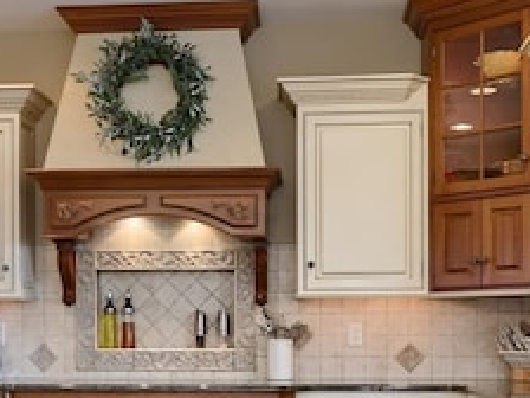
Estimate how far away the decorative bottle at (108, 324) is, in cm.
522.3
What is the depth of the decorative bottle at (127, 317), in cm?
521.9
